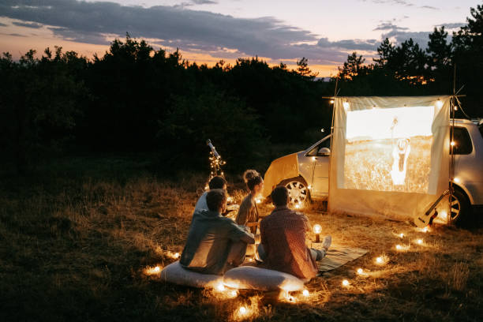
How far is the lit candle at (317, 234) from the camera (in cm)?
641.2
